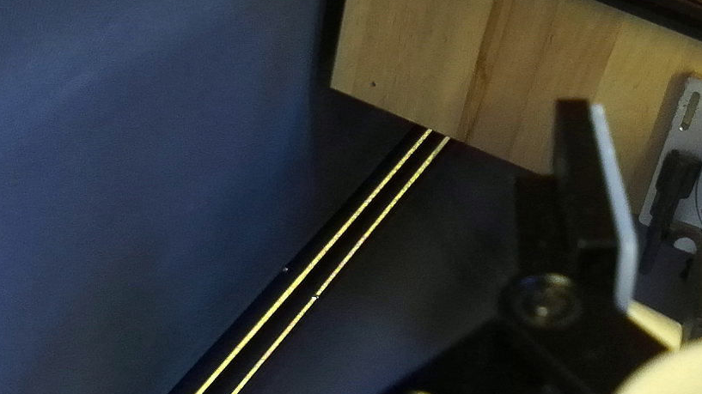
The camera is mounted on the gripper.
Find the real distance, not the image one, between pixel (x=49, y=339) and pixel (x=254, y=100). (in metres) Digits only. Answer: 0.217
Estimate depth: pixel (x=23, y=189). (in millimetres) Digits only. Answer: 479
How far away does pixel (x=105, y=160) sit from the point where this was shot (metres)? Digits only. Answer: 0.532
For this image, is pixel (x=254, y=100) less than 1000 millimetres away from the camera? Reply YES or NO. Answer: YES
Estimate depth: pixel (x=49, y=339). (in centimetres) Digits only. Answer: 55.8
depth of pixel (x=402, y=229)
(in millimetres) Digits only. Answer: 971
